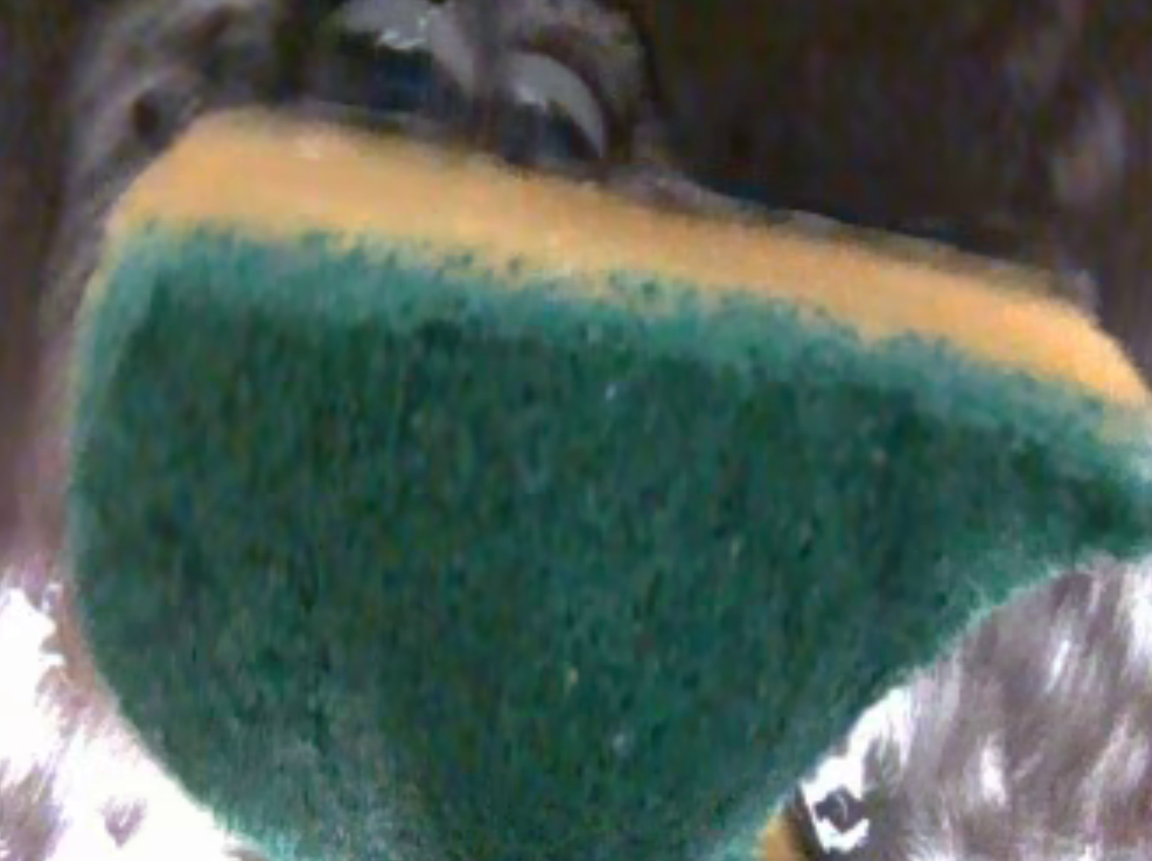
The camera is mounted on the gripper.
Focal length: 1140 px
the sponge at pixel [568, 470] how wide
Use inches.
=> approximately 2.5 in
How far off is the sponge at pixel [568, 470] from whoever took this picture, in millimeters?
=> approximately 79 mm
